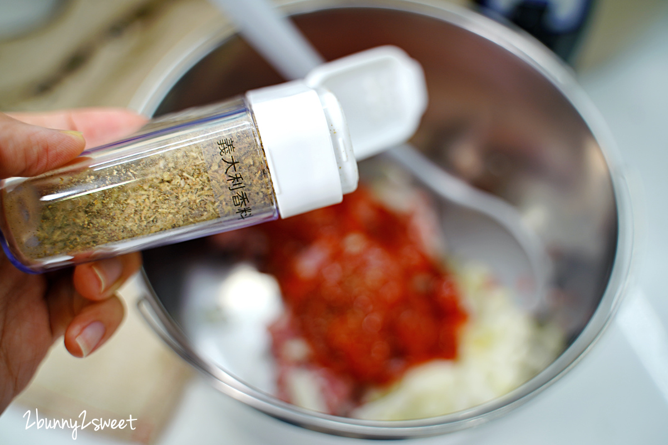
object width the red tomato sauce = 8.0 cm
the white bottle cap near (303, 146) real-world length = 3.8 cm
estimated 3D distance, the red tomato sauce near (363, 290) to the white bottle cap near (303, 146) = 12.6 cm
